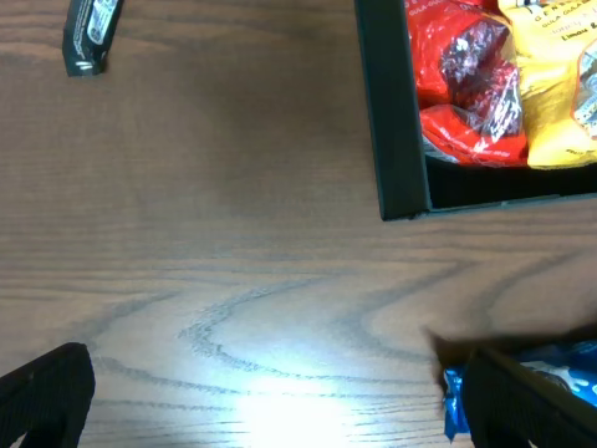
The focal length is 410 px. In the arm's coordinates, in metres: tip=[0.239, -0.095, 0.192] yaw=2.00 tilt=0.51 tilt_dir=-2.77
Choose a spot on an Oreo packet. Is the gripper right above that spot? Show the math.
Oreo packet: pixel (90, 29)
Spot straight below the gripper: (262, 286)
Gap right in the picture ≈ -0.123 m
Gap up in the picture ≈ 0.180 m
Picture right, in the arm's axes = (cos(yaw), sin(yaw)) = (cos(2.00), sin(2.00)) = (-0.416, 0.909)
Picture up, in the arm's axes = (-sin(yaw), cos(yaw)) = (-0.909, -0.416)
Move = gap right × picture right + gap up × picture up = -0.123 × (-0.416, 0.909) + 0.180 × (-0.909, -0.416) = (-0.112, -0.187) m
Target = tip + move = (0.239, -0.095) + (-0.112, -0.187) = (0.127, -0.282) m
Distance to move = √((-0.112)² + (-0.187)²) = 0.218 m
Lined up (within 0.02 m)? 0.218 ≥ 0.02, so no
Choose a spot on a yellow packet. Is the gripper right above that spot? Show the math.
Yellow packet: pixel (592, 122)
Spot straight below the gripper: (262, 286)
Gap right in the picture ≈ 0.194 m
Gap up in the picture ≈ 0.105 m
Picture right, in the arm's axes = (cos(yaw), sin(yaw)) = (cos(2.00), sin(2.00)) = (-0.416, 0.909)
Picture up, in the arm's axes = (-sin(yaw), cos(yaw)) = (-0.909, -0.416)
Move = gap right × picture right + gap up × picture up = 0.194 × (-0.416, 0.909) + 0.105 × (-0.909, -0.416) = (-0.176, 0.133) m
Target = tip + move = (0.239, -0.095) + (-0.176, 0.133) = (0.063, 0.038) m
Distance to move = √((-0.176)² + 0.133²) = 0.221 m
Lined up (within 0.02 m)? 0.221 ≥ 0.02, so no
